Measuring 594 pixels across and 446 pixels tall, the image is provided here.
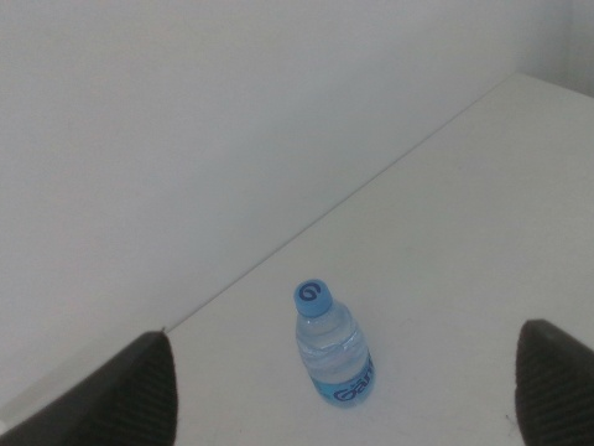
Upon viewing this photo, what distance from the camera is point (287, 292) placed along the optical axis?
2.342ft

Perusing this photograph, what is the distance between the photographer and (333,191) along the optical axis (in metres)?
0.772

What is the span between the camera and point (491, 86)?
0.859m

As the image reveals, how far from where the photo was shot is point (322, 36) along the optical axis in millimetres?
632

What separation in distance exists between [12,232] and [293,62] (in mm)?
332

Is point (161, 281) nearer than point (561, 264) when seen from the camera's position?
No

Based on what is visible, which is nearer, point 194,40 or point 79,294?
point 194,40

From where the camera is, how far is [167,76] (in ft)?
1.817

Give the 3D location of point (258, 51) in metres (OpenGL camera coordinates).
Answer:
(-0.041, 0.180, -0.595)

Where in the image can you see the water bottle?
(333, 347)

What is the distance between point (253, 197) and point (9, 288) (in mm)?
275

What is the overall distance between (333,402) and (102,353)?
11.51 inches

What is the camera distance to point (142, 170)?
58.9 cm

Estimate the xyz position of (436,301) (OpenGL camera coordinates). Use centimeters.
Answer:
(16.1, -9.1, -63.8)

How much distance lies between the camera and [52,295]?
0.606m

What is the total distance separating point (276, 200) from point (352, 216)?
0.117m

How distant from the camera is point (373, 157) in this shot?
785mm

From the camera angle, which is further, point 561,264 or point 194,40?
point 561,264
